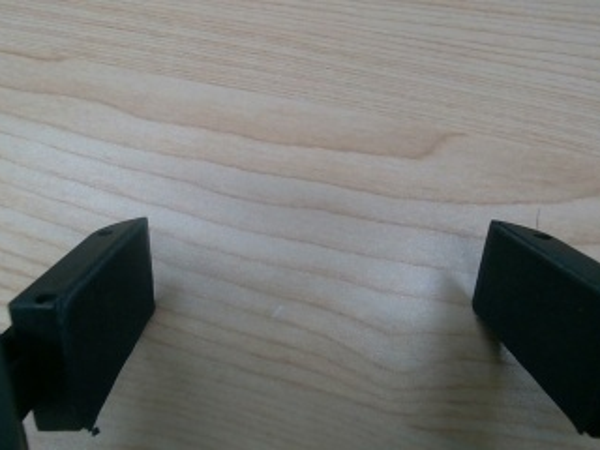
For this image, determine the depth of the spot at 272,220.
From the viewpoint of this photo, the spot at 272,220 is 13.7 centimetres away.
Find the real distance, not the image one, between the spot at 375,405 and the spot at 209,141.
The actual distance between the spot at 375,405 and the spot at 209,141 is close to 10.3 centimetres.
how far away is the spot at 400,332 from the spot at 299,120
The 3D distance between the spot at 299,120 and the spot at 400,332 comes to 8.2 centimetres.
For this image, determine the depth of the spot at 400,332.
The z-distance from the camera to the spot at 400,332 is 12.6 centimetres.
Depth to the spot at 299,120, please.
The camera sees the spot at 299,120 at a depth of 15.1 centimetres.
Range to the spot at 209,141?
The spot at 209,141 sits 14.6 centimetres from the camera.
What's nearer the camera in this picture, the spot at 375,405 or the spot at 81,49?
Looking at the spot at 375,405 and the spot at 81,49, the camera sits closer to the spot at 375,405.
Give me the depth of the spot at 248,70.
The distance from the camera to the spot at 248,70 is 15.9 centimetres.
